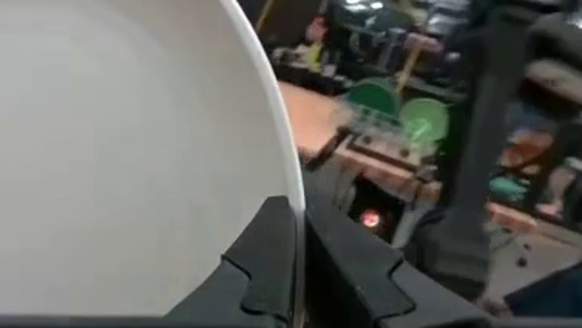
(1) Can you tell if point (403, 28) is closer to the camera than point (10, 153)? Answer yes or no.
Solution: No.
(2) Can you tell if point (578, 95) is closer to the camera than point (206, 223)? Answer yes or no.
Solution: No.
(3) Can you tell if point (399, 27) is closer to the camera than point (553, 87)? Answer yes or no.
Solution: No.
